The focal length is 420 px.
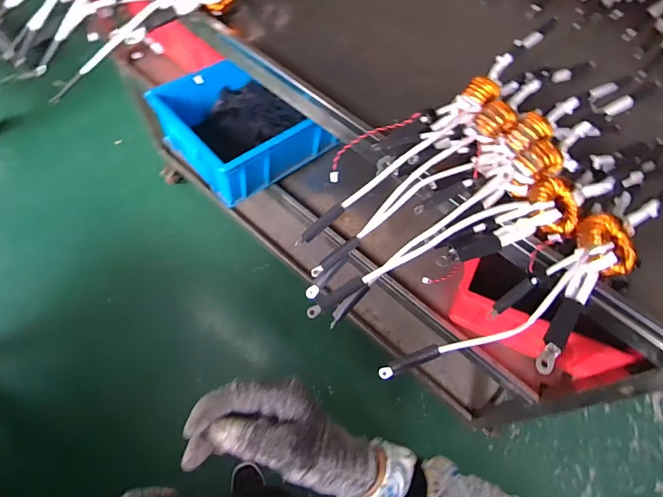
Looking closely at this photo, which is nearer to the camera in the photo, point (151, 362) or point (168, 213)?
point (151, 362)

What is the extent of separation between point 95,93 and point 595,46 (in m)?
1.795

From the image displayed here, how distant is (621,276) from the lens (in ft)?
1.763

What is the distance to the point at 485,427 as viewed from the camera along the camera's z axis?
1202 millimetres

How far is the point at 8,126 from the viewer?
1.740 meters

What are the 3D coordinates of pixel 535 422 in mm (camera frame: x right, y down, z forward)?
(622, 530, 1279)

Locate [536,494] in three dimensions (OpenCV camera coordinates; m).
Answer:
(0.587, 0.704, 1.200)

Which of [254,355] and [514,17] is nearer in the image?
[514,17]

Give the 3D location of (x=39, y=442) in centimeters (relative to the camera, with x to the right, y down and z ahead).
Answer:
(-88.7, 58.9, 127.2)

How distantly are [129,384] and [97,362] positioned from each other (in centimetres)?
12.8

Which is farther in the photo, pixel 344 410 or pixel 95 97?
pixel 95 97

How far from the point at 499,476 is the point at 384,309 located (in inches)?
22.56

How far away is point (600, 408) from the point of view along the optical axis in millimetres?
1283

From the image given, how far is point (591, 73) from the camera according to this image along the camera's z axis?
2.367 feet

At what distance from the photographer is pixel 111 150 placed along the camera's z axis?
1.823 metres

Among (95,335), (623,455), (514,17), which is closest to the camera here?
(514,17)

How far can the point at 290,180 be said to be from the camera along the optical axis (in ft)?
3.583

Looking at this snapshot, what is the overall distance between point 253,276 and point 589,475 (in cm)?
120.8

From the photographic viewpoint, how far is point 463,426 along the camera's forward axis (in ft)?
4.144

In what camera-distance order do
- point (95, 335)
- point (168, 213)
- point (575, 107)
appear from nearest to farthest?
point (575, 107), point (95, 335), point (168, 213)

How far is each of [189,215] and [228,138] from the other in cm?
71.4

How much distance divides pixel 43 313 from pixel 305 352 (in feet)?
2.888

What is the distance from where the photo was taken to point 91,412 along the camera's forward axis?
1.340 m
